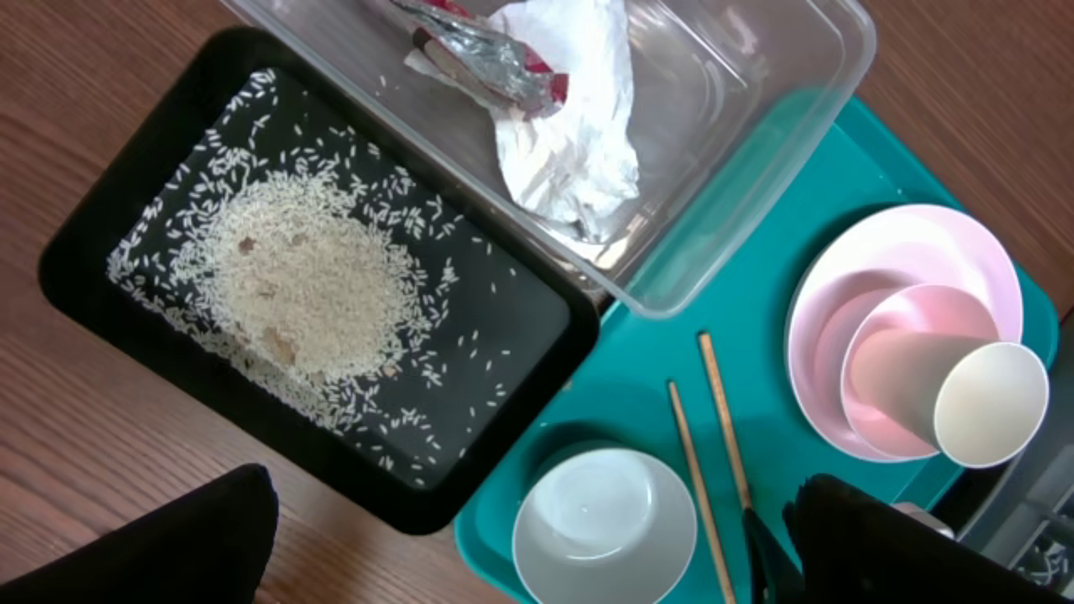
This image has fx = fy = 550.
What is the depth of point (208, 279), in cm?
33.1
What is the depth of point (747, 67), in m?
0.35
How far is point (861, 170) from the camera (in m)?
0.39
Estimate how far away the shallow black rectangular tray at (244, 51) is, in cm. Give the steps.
Physical span ≈ 28.9 cm
Edge pixels: (128, 144), (511, 442)
Span in the image = √((511 - 128)² + (442 - 144)²) = 485 px
Depth = focal length × physical span / span in the image = 550 × 28.9 / 485 = 32.8 cm
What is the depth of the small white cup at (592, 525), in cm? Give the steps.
Physical span ≈ 11.8 cm
Edge pixels: (516, 525), (695, 525)
Span in the image = 695 - 516 = 179 px
Depth = focal length × physical span / span in the image = 550 × 11.8 / 179 = 36.3 cm
